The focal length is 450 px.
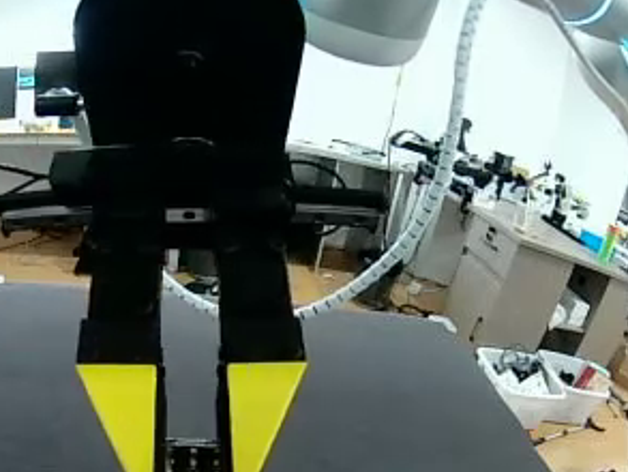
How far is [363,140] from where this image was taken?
2.98 meters

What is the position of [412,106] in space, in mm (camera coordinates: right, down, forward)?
(702, -906, 2986)

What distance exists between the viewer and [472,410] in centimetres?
48.5

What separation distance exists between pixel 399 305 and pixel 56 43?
8.722 feet

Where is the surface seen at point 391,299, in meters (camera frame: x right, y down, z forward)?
(0.449, 0.345, 2.575)

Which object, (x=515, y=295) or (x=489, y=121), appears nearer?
(x=515, y=295)

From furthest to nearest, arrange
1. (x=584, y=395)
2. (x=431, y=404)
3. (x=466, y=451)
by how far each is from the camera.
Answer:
1. (x=584, y=395)
2. (x=431, y=404)
3. (x=466, y=451)

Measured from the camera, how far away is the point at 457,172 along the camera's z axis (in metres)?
2.10

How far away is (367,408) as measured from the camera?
0.44m

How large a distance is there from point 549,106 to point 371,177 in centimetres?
164.2

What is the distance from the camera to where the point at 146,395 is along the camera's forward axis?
102 millimetres

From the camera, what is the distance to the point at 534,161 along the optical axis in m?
3.13

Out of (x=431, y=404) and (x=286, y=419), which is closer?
(x=286, y=419)

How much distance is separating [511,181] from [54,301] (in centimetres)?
205.7

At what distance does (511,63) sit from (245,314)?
3453mm

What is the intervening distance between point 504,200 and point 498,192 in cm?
7.8

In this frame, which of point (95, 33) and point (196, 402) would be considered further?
point (196, 402)

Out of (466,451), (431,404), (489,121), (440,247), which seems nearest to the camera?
(466,451)

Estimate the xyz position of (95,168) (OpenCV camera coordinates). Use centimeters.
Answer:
(-7.0, -2.5, 13.7)

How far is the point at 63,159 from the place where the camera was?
136 millimetres

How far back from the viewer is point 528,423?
1.74 m

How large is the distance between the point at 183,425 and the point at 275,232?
278 mm

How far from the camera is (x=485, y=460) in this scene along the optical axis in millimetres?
409
